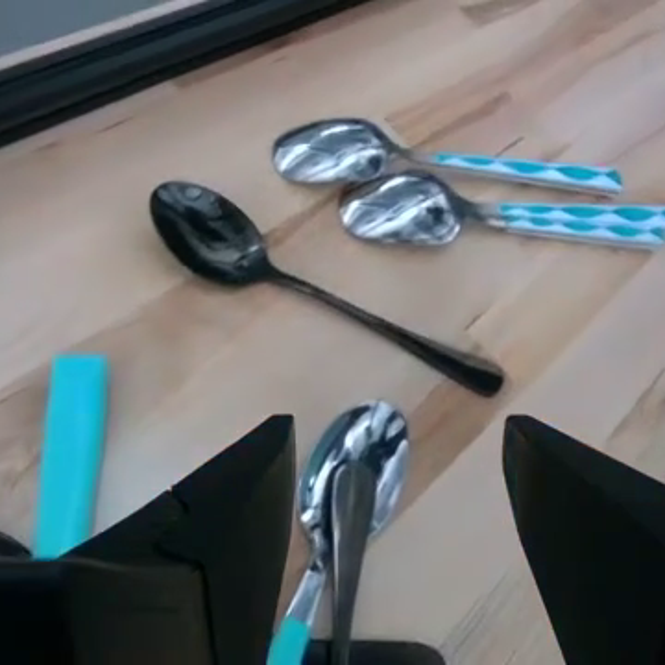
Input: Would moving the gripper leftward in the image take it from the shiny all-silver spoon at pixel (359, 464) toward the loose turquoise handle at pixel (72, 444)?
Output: yes
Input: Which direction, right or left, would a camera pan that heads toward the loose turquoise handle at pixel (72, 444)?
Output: left
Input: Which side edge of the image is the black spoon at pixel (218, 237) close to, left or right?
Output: left
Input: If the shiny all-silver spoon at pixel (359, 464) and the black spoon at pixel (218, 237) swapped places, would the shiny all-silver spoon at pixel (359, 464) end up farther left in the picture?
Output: yes
